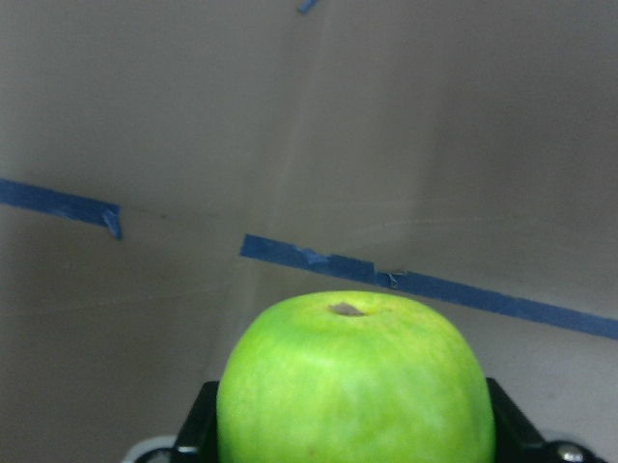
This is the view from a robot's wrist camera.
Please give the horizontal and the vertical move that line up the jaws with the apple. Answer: 5 mm to the left, then 21 mm up
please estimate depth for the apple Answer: 126 mm
